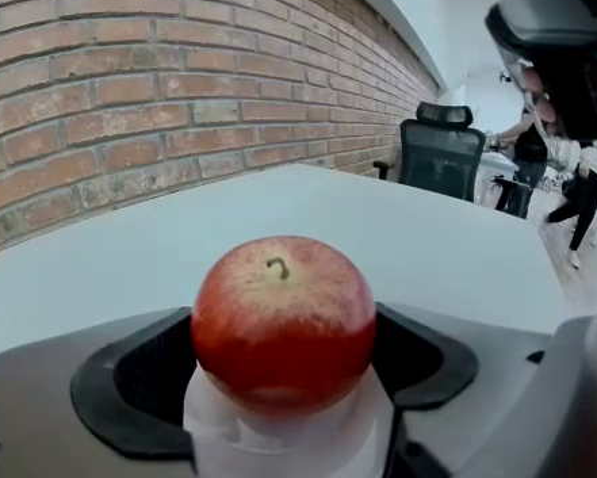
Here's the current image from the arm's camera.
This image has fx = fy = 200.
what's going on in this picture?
a gripper is up close to a red apple over a white table, with a brick wall and an office chair behind it.
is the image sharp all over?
no, it's a bit soft, and the background on the right looks blurry and washed out.
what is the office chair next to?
it's next to the white table, near the brick wall.
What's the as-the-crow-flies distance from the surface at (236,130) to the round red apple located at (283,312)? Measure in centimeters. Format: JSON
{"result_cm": 46.1}
